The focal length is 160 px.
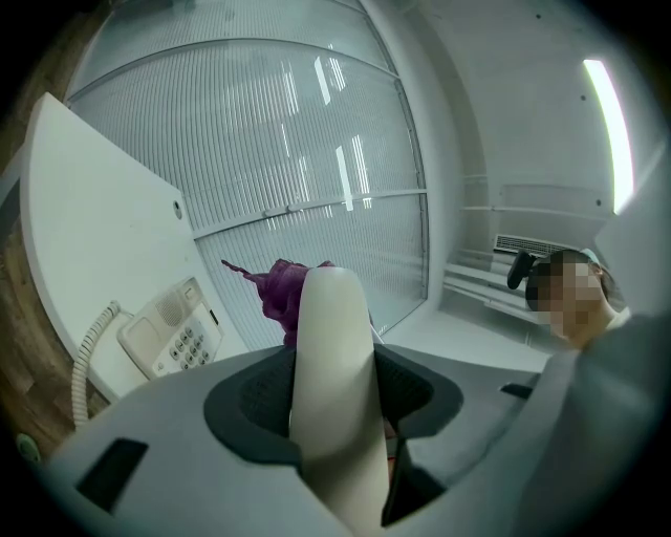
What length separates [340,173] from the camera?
0.791m

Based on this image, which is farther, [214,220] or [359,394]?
[214,220]

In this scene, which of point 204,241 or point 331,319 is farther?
point 204,241

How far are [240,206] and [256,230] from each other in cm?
12.5

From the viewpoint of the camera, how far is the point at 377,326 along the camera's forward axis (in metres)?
1.208

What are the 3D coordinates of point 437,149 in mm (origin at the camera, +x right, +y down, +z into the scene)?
(985, -1155, 1187)

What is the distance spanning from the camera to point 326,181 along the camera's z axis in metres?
0.761

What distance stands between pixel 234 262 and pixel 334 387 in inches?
28.63

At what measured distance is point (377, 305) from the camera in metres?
1.155

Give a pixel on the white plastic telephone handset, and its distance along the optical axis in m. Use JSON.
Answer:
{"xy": [332, 347], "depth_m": 0.088}

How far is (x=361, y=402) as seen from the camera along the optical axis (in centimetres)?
7.2

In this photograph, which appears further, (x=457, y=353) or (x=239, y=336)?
(x=457, y=353)

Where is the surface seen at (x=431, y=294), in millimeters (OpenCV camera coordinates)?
(1003, 290, 1532)

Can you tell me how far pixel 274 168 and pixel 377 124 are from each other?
2.653 feet

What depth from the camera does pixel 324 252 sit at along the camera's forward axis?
848 mm

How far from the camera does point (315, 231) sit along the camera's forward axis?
0.796m

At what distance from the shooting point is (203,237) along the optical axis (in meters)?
0.538

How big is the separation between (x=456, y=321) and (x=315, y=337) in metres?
1.981
